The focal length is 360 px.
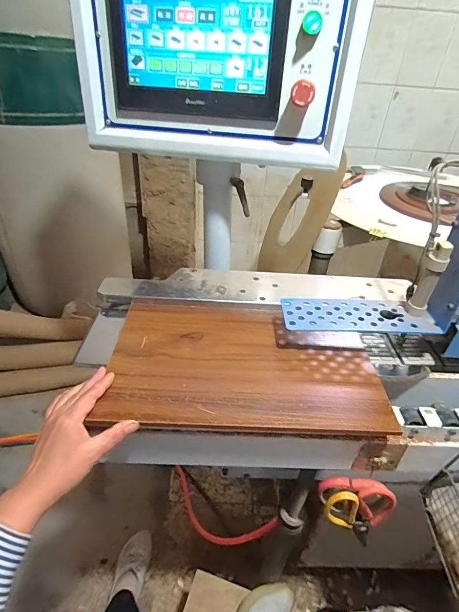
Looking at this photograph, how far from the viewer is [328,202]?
1044 mm

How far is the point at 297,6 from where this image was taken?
499mm

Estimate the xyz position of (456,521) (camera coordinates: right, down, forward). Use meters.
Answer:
(0.302, 0.287, 0.476)

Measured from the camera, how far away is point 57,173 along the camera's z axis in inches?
59.93

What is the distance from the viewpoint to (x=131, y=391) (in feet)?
1.514

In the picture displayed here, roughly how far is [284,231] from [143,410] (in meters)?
1.027

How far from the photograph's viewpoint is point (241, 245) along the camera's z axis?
2417 mm

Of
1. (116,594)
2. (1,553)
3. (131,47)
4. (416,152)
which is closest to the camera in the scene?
(1,553)

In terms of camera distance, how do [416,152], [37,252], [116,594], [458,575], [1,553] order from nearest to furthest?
[1,553], [458,575], [116,594], [37,252], [416,152]

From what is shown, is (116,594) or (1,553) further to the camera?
(116,594)

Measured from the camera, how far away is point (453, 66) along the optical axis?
1881mm

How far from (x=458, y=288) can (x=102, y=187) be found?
1.609 metres

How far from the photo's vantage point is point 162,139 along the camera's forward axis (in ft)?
2.038

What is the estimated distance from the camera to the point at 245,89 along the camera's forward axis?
563mm

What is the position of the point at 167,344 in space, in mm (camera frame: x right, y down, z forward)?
(-95, 58, 543)

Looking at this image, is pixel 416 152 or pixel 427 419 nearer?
pixel 427 419

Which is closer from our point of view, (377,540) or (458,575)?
(458,575)

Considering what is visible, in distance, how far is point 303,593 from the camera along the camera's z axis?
1085 millimetres

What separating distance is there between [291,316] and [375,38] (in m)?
2.011

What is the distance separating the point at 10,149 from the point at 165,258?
0.947m

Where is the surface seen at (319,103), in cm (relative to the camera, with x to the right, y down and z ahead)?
(14.0, -31.6, 55.8)

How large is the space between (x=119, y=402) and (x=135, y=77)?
509 millimetres

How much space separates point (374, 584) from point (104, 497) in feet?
3.001
